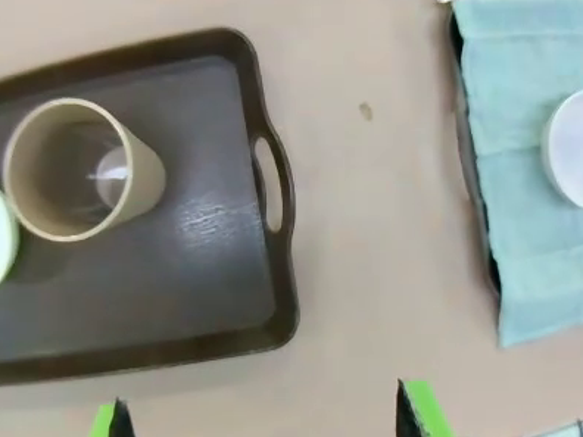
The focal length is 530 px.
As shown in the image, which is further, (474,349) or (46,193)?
(474,349)

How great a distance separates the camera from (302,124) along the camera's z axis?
47.7cm

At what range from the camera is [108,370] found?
45.5cm

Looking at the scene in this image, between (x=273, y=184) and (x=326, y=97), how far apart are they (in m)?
0.09

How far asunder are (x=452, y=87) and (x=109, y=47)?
1.068ft

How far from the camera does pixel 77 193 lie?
0.47 meters

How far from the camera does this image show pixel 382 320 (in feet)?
1.60

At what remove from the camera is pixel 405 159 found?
482mm

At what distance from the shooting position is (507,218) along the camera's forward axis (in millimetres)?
476

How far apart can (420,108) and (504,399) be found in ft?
1.00

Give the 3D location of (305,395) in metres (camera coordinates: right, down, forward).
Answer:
(0.013, 0.168, 0.490)

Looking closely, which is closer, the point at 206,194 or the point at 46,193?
the point at 46,193

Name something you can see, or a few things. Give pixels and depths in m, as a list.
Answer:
- mat [520,262]: 0.471 m
- tan cup [78,168]: 0.466 m

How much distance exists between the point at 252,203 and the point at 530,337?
30.7 cm

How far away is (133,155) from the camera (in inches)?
12.60

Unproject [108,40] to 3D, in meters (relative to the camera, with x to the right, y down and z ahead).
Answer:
(-0.174, -0.168, 0.466)

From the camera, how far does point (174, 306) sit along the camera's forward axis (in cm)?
47.8
